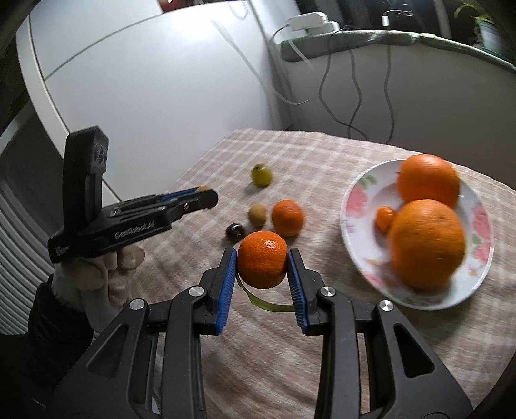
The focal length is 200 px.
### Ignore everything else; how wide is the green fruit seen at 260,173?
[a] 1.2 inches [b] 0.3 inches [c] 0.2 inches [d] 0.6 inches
a

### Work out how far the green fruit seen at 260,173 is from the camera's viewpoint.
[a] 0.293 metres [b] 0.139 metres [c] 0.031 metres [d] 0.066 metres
a

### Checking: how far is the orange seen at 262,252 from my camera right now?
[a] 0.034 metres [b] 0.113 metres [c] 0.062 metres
b

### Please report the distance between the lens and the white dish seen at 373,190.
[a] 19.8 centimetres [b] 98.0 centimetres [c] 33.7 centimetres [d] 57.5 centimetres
a

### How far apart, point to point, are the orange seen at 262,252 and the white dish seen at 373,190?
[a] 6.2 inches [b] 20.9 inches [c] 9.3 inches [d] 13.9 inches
a

